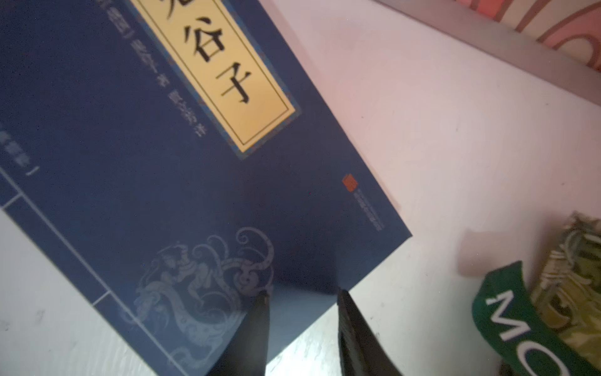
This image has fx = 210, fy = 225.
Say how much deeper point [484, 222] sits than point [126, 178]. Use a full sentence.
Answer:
The camera's distance to point [484, 222] is greater than its distance to point [126, 178] by 3.6 cm.
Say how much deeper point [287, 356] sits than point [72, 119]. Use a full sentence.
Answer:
The camera's distance to point [287, 356] is greater than its distance to point [72, 119] by 2.6 cm.
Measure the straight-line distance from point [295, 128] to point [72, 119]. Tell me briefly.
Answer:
The distance of point [295, 128] from point [72, 119] is about 9.2 cm.
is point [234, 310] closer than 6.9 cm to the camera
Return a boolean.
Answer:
false
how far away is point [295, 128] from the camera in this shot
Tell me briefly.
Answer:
Point [295, 128] sits 9.8 cm from the camera.
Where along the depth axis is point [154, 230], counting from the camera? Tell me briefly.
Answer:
In camera coordinates, point [154, 230] has a depth of 9.1 cm.
